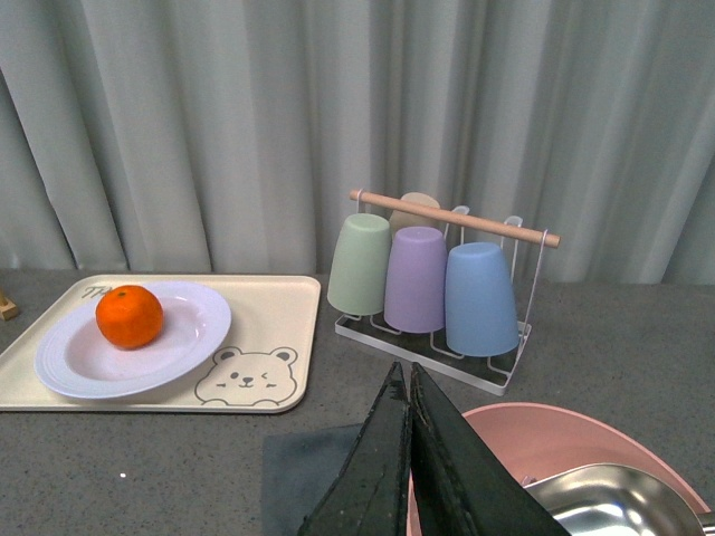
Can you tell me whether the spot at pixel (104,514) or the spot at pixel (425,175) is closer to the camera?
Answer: the spot at pixel (104,514)
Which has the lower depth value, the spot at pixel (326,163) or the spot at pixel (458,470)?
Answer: the spot at pixel (458,470)
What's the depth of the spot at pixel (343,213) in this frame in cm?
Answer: approximately 69.9 cm
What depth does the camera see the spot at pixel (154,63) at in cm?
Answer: approximately 57.3 cm
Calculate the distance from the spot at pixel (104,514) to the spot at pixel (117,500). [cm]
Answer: approximately 1.3 cm
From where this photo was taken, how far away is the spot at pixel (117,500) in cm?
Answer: approximately 39.2 cm
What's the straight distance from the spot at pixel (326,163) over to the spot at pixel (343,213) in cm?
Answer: approximately 8.1 cm
